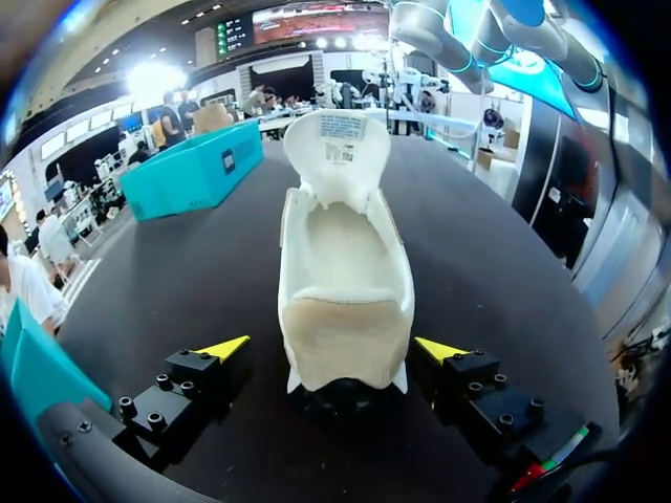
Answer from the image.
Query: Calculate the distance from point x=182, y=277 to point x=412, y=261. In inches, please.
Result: Roughly 12.3 inches.
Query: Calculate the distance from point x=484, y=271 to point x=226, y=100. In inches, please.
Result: Roughly 222.6 inches.
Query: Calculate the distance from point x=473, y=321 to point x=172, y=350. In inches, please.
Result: Roughly 12.6 inches.
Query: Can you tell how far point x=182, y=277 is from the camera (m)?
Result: Maybe 0.263 meters.
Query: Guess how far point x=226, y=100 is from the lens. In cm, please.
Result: It's 370.5 centimeters away.
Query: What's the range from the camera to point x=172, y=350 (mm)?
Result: Looks like 178 millimeters.
